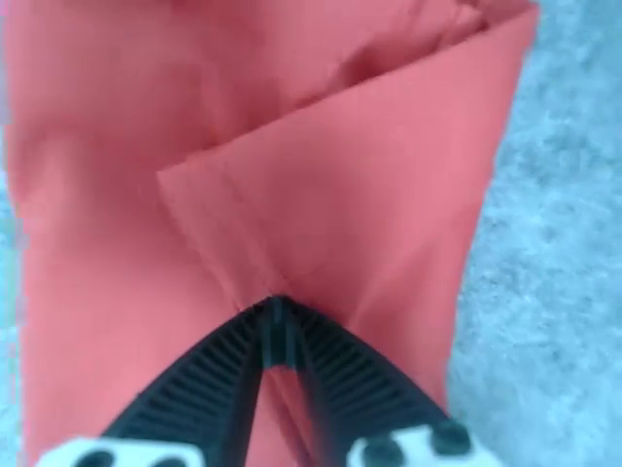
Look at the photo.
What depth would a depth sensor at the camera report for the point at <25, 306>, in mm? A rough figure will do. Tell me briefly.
143 millimetres.
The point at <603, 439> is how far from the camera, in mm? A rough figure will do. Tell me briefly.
140 millimetres, roughly.
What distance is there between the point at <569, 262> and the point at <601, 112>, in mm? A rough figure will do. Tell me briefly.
Looks like 42 millimetres.
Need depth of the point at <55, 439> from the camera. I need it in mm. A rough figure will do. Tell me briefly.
Somewhere near 149 millimetres.
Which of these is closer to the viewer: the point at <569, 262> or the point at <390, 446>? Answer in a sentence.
That would be the point at <390, 446>.
